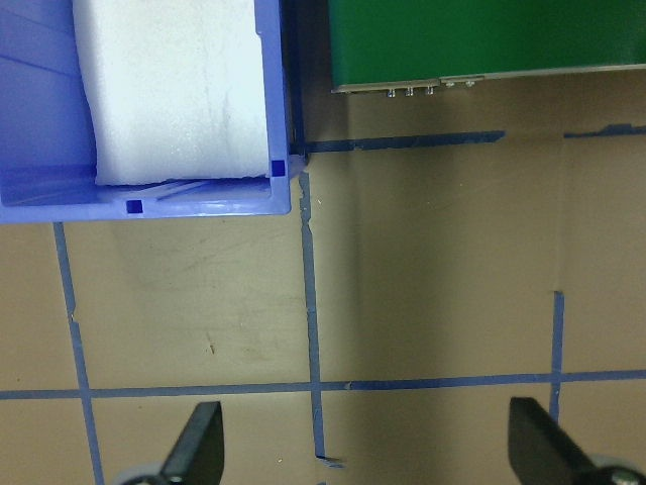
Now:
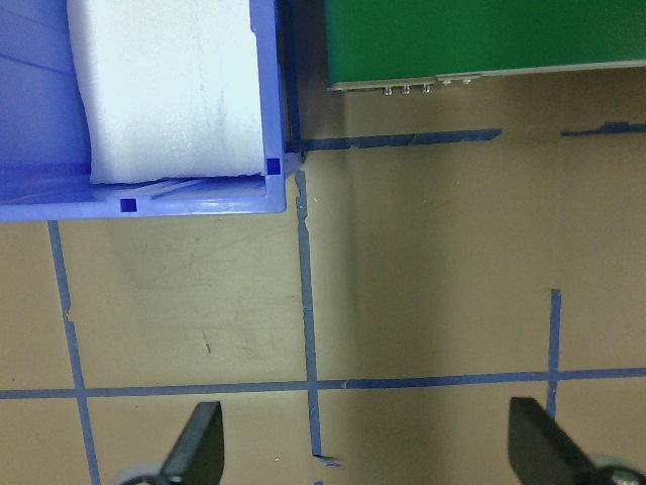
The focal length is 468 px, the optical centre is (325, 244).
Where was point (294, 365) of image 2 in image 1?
[297, 366]
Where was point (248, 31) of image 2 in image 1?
[253, 34]
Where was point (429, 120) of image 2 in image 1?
[432, 122]
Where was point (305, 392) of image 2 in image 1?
[308, 393]
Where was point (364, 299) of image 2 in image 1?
[368, 300]
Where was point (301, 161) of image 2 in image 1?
[305, 163]
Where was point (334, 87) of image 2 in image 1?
[338, 89]
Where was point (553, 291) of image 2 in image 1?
[556, 293]
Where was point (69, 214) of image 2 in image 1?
[74, 216]
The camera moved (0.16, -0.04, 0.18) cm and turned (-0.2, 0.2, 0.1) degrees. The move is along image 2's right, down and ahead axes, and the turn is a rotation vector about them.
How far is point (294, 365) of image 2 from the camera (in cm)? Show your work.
Match in image 1: (297, 366)
Lens distortion: small
With the camera's turn undone = (297, 366) rotated by (0.2, -0.2, -0.1) degrees = (296, 364)
Shift in x = 296 - 294 = 2 px, too small to triangulate
Depth ≈ 47.3 cm
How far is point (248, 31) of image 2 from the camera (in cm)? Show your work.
Match in image 1: (253, 34)
Lens distortion: small
With the camera's turn undone = (253, 34) rotated by (0.2, -0.2, -0.1) degrees = (251, 32)
Shift in x = 251 - 248 = 3 px, too small to triangulate
Depth ≈ 37.8 cm
